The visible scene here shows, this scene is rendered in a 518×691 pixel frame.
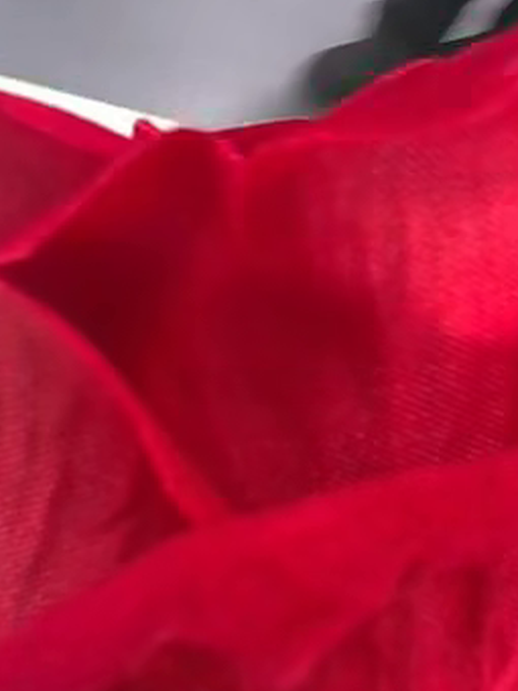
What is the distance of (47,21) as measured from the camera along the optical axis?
1.30m

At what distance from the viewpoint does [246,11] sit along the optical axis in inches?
57.59

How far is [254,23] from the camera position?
1463mm

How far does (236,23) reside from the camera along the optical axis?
1.44m
